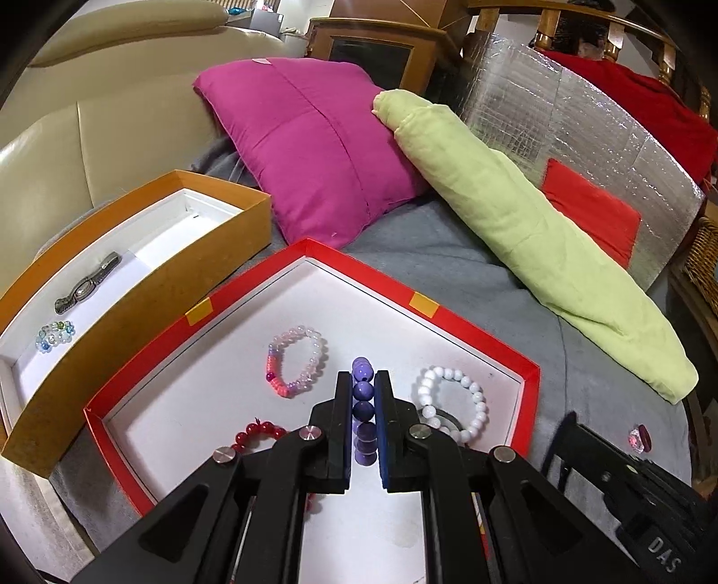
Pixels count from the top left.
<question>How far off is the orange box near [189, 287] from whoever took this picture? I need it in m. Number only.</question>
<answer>0.210</answer>
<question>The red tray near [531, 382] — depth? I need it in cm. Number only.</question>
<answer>20.5</answer>
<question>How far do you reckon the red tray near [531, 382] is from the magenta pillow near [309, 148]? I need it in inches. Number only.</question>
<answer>13.8</answer>
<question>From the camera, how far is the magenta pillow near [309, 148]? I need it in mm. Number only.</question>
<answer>294</answer>
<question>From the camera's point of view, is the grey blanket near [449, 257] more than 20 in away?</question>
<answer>no</answer>
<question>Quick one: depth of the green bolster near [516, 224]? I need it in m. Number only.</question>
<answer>0.326</answer>
